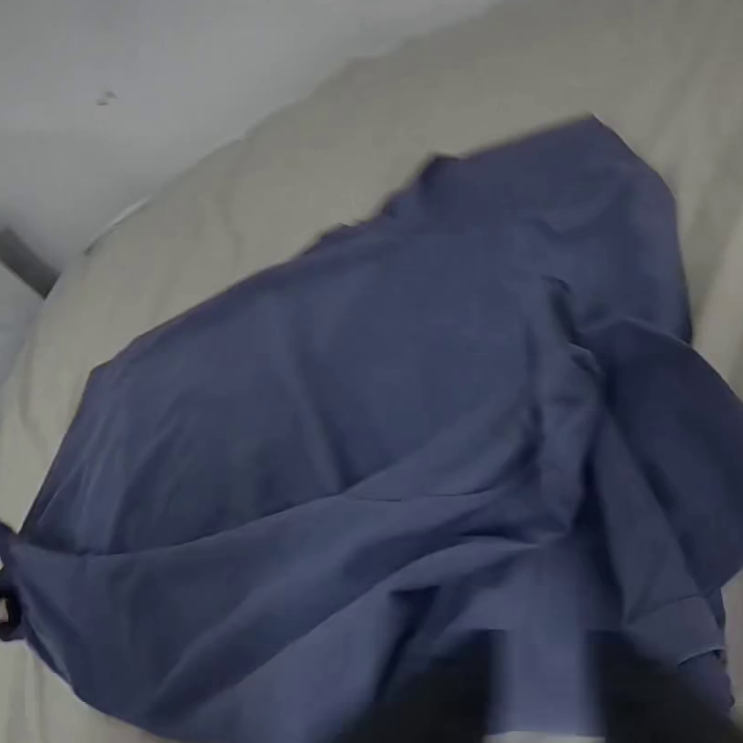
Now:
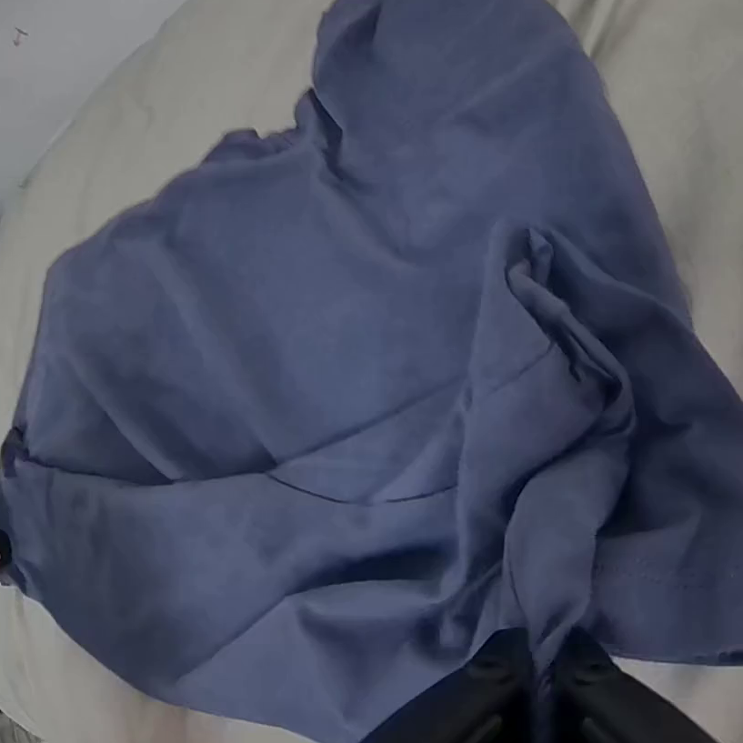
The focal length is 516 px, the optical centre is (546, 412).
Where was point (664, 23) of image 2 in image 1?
out of view
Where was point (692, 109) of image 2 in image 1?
out of view
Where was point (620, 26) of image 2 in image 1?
out of view
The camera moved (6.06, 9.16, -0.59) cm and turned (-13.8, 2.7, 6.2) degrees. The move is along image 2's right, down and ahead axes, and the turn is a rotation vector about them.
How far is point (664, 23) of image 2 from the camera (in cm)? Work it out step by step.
In image 1: out of view, so can't triangulate
Estimated depth ≈ 19.2 cm
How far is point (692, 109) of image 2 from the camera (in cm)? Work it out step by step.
In image 1: out of view, so can't triangulate
Estimated depth ≈ 18.3 cm
